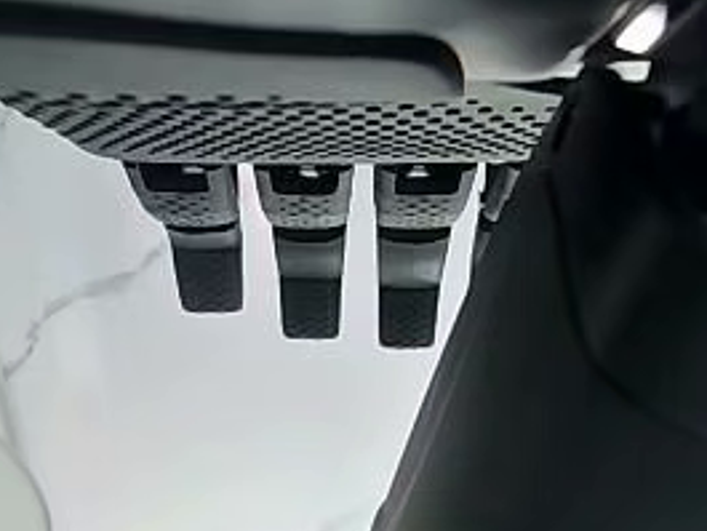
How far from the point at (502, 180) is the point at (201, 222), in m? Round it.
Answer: 0.06 m
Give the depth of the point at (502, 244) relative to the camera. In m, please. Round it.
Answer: 0.06 m
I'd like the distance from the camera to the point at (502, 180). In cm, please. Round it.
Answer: 13 cm
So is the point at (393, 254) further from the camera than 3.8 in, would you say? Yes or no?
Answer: yes
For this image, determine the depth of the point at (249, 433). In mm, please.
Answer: 776 mm
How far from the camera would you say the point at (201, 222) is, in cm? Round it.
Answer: 17 cm
